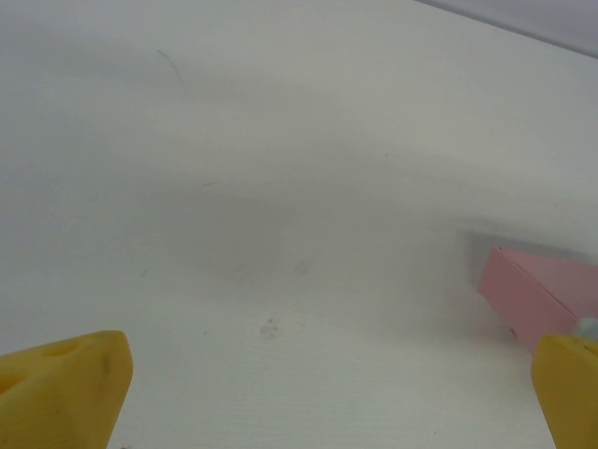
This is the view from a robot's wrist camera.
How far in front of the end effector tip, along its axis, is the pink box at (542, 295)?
12.2 cm
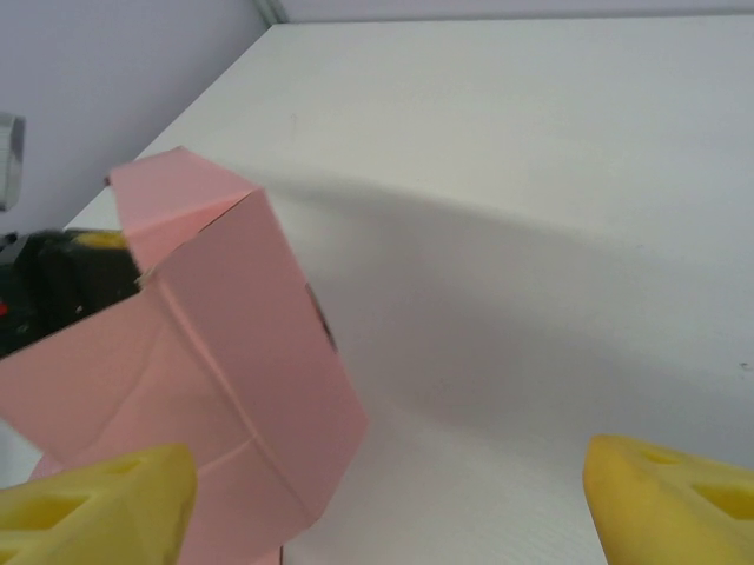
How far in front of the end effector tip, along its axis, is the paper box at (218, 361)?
3.6 cm
